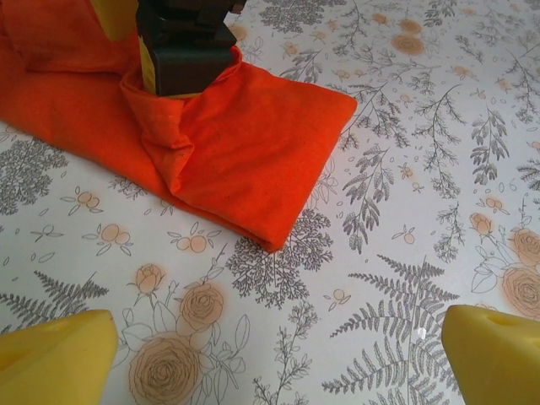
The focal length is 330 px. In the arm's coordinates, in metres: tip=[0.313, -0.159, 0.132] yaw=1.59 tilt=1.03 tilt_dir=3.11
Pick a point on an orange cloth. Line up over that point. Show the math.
Orange cloth: at (237, 153)
Where the gripper would land: (264, 371)
Gap right in the picture: about -0.021 m
Gap up in the picture: about 0.140 m
Picture right, in the arm's axes = (cos(yaw), sin(yaw)) = (cos(1.59), sin(1.59)) = (-0.019, 1.000)
Picture up, in the arm's axes = (-sin(yaw), cos(yaw)) = (-1.000, -0.019)
Move = gap right * picture right + gap up * picture up = -0.021 * (-0.019, 1.000) + 0.140 * (-1.000, -0.019) = (-0.140, -0.024) m
Goal = tip + move = (0.313, -0.159) + (-0.140, -0.024) = (0.173, -0.183) m
Distance to move = sqrt((-0.140)^2 + (-0.024)^2) = 0.142 m
Already lined up (within 0.02 m)? 0.142 >= 0.02, so no
